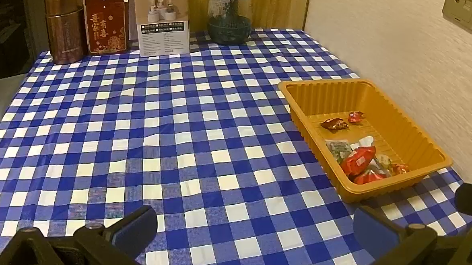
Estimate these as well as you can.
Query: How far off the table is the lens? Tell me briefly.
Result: The lens's height over the table is 32.9 centimeters.
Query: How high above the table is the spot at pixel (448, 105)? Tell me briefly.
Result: The spot at pixel (448, 105) is 9.6 centimeters above the table.
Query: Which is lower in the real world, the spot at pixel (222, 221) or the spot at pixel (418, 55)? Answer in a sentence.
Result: Of the spot at pixel (222, 221) and the spot at pixel (418, 55), the spot at pixel (222, 221) is lower.
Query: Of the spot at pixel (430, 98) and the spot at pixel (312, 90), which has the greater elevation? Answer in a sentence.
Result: Of the spot at pixel (430, 98) and the spot at pixel (312, 90), the spot at pixel (430, 98) is higher.
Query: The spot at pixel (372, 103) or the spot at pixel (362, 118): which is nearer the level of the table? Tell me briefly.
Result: The one that's lower is the spot at pixel (362, 118).
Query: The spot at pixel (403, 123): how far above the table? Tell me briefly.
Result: The spot at pixel (403, 123) is 5.4 centimeters above the table.
